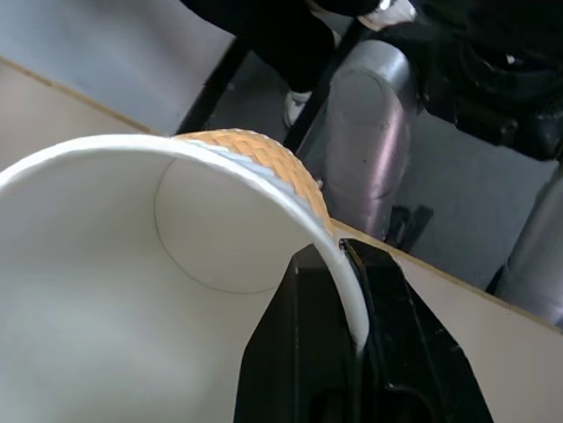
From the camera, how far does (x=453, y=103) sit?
37.8cm

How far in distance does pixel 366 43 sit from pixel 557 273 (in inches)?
10.35

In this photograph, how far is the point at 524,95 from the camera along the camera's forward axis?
1.085 feet

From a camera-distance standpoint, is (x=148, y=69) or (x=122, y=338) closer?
(x=122, y=338)

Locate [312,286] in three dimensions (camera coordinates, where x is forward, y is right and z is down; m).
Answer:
(0.070, 0.005, 0.011)

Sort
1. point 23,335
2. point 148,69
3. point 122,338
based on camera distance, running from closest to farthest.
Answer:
point 23,335 < point 122,338 < point 148,69

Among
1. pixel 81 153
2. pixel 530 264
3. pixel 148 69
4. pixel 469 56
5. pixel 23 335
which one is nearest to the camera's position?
pixel 81 153

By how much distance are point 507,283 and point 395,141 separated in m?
0.199

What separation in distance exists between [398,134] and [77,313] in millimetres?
381

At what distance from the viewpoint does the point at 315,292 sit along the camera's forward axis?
70 millimetres

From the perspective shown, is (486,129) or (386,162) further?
(386,162)

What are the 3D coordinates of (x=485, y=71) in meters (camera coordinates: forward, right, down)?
(0.332, 0.145, -0.100)

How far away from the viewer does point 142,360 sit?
0.106 meters

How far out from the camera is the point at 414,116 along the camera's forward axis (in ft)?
1.425

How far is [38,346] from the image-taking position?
87mm

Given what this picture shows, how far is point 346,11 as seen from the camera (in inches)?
35.63

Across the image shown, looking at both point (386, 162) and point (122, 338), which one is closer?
point (122, 338)

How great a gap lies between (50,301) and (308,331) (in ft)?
0.186

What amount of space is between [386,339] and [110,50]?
948 millimetres

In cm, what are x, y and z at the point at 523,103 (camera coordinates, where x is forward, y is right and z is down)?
(33.6, 17.5, -7.8)

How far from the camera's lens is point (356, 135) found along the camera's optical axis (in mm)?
442

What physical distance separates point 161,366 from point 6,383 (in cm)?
3.6

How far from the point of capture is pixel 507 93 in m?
0.335
